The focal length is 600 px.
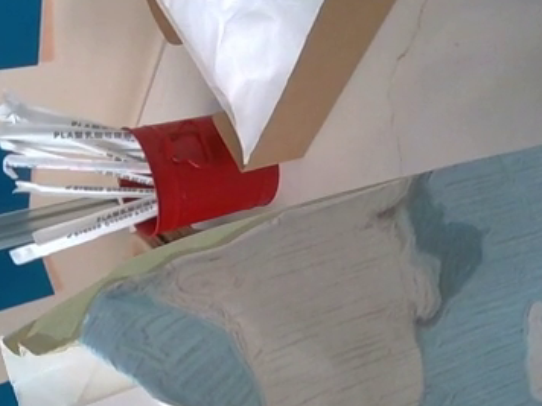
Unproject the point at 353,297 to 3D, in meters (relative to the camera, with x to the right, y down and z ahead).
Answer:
(0.017, 0.019, 0.119)

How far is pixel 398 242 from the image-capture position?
12.7cm

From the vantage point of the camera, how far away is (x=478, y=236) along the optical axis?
139mm

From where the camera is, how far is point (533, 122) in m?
0.306

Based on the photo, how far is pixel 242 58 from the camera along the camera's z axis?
17.63 inches

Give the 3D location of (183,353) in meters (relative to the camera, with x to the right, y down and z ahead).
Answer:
(-0.012, 0.021, 0.082)

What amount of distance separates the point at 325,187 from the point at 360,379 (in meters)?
0.363

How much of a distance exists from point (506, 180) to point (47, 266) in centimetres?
93.4

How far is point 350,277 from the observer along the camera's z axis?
0.120m

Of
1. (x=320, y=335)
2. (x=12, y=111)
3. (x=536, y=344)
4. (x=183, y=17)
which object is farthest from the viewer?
(x=183, y=17)

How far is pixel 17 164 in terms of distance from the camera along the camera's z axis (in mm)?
490

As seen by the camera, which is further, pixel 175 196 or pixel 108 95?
pixel 108 95

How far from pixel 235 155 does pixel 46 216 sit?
62.4cm

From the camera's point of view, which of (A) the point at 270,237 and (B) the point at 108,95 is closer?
(A) the point at 270,237

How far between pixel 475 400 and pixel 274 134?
12.76 inches

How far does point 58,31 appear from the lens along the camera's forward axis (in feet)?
2.051

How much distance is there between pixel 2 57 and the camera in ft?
2.041

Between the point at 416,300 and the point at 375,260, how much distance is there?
0.044 ft

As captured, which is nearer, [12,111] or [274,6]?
[274,6]

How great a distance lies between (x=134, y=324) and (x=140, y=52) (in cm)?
67.1

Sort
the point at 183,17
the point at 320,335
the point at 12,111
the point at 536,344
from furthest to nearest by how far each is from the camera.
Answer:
the point at 183,17 → the point at 12,111 → the point at 536,344 → the point at 320,335

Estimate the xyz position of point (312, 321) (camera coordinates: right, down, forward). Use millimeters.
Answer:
(8, 23, 113)

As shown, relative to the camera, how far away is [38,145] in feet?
1.589
